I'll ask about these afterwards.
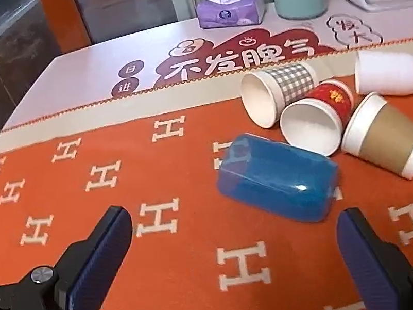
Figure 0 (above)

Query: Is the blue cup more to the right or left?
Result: right
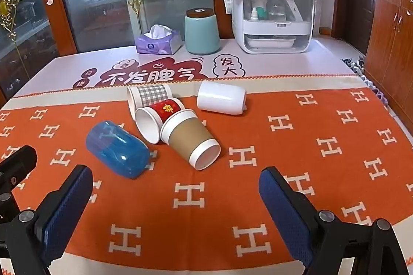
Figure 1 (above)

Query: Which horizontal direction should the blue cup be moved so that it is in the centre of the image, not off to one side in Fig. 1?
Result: right
